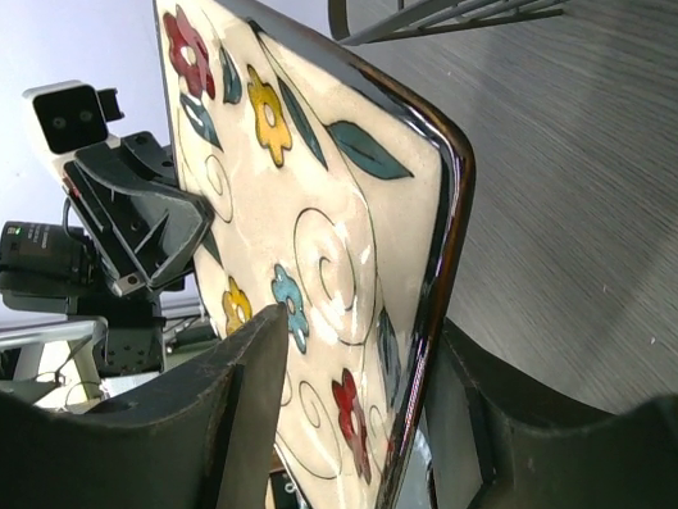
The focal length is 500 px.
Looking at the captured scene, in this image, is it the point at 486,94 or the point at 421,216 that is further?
the point at 486,94

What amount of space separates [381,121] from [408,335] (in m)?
0.052

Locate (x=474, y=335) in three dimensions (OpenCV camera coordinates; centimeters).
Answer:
(10.4, 6.2, 37.9)

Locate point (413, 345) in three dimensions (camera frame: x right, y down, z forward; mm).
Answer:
(18, 22, 123)

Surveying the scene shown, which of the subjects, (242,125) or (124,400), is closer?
(124,400)

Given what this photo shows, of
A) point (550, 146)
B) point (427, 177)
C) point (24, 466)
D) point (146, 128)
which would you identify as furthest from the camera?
point (146, 128)

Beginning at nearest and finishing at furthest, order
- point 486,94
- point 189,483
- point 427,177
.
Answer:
point 189,483 < point 427,177 < point 486,94

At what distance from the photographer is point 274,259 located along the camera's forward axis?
0.668 feet

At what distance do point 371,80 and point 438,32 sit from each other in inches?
5.98

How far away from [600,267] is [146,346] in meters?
0.370

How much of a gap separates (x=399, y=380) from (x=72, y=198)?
0.291m

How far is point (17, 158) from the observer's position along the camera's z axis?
65.6 centimetres

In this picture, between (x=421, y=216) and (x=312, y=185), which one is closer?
(x=421, y=216)

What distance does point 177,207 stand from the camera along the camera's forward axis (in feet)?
0.937

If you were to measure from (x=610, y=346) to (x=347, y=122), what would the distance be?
7.79 inches

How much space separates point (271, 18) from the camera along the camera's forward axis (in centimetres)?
14.8

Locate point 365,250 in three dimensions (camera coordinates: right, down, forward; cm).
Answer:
(0.7, -0.1, 13.5)

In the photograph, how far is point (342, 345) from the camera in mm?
165

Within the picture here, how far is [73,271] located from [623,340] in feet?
1.233

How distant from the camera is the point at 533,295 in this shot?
0.303 metres

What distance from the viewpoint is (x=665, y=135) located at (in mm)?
204

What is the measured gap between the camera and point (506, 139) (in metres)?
0.312

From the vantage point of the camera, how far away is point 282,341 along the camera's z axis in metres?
0.141
